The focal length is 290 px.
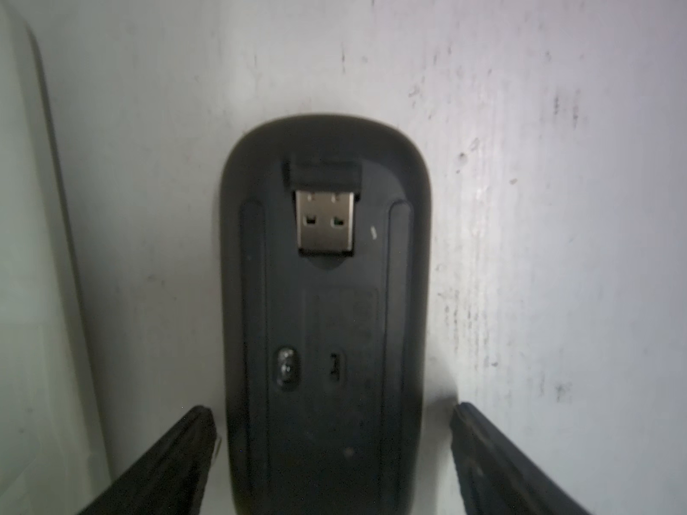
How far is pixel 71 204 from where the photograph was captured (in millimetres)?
86

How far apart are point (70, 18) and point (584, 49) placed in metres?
0.14

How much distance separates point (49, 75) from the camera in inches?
3.17

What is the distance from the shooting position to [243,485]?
7.4cm

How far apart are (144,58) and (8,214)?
2.23 inches

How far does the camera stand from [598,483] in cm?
10.4

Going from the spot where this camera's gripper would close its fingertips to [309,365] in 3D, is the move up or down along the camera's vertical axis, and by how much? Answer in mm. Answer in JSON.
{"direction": "up", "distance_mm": 25}

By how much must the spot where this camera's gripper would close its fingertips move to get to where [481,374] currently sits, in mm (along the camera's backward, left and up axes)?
(-1, -48, 13)

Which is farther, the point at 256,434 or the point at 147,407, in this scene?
the point at 147,407

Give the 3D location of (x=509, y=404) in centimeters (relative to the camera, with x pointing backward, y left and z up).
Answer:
(-9.9, -5.5, -4.6)

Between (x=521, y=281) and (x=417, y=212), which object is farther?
(x=521, y=281)

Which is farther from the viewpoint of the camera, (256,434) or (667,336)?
(667,336)

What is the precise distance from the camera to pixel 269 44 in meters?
0.08

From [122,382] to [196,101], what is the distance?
0.293 feet

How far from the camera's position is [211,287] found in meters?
0.09

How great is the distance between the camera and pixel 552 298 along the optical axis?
0.306 ft

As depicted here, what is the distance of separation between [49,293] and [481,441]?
0.421ft

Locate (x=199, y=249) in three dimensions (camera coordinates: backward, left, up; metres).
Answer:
(-0.089, 0.045, 0.002)

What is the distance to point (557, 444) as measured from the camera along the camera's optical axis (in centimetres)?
10.1

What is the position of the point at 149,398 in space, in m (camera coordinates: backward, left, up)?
(-0.097, 0.066, -0.045)

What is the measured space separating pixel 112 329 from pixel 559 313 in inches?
5.68

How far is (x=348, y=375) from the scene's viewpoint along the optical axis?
0.07 meters

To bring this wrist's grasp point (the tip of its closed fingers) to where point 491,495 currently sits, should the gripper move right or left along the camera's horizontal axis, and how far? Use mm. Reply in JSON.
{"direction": "right", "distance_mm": 41}

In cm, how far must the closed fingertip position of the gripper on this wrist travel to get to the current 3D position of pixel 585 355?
8.3

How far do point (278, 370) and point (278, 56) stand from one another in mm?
80
